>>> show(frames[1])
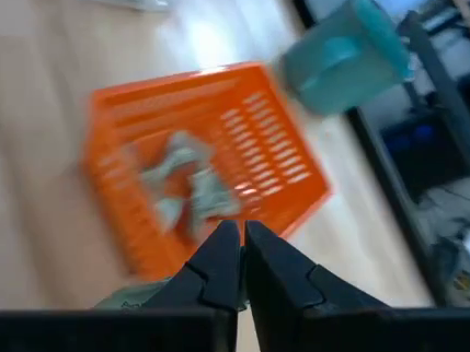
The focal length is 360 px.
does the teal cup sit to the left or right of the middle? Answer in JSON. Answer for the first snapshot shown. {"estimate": "right"}
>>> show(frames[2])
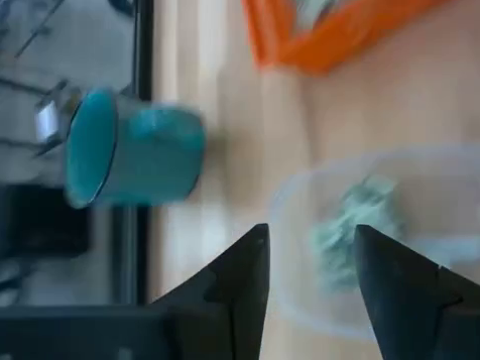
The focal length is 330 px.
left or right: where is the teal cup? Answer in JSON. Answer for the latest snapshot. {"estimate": "left"}
